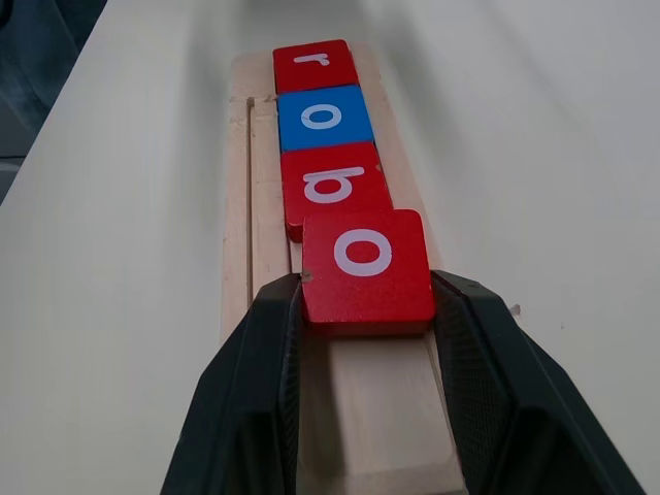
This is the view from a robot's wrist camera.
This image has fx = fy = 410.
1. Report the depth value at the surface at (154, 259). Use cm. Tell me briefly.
The camera depth at the surface at (154, 259) is 13.3cm.
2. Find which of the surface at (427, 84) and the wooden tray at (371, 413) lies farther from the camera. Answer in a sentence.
When the surface at (427, 84) and the wooden tray at (371, 413) are compared by camera distance, the farther is the surface at (427, 84).
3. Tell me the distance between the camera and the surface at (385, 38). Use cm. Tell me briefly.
Measured from the camera, the surface at (385, 38) is 19.6cm away.
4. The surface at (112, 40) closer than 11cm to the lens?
No.
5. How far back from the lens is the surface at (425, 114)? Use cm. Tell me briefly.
The surface at (425, 114) lies at roughly 16.5cm from the camera.
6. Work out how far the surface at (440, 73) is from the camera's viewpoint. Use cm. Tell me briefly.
The camera depth at the surface at (440, 73) is 17.9cm.
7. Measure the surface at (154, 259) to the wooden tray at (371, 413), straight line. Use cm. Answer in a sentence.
The segment joining the surface at (154, 259) and the wooden tray at (371, 413) has a length of 8.4cm.
